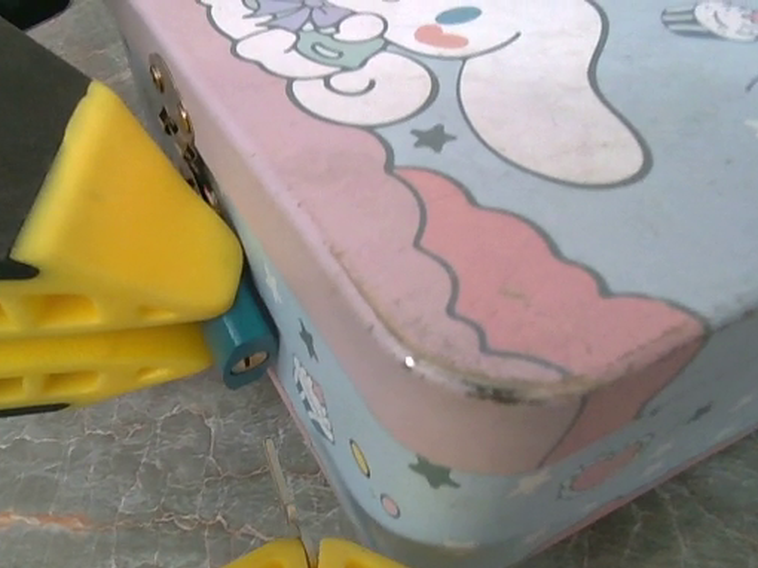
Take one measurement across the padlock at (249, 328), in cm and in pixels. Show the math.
Actual size ≈ 1.3 cm
Edge pixels: (211, 349), (270, 317)
Size in pixels = √((270 − 211)² + (349 − 317)²) = 67 px
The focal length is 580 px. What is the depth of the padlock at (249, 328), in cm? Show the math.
Distance from the camera = focal length × actual size / size in pixels = 580 × 1.3 / 67 = 11.3 cm
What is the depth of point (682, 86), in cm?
7.9
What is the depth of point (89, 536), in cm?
19.0
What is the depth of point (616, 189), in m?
0.071
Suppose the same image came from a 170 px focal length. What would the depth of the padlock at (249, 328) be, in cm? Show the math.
Distance from the camera = focal length × actual size / size in pixels = 170 × 1.3 / 67 = 3.3 cm
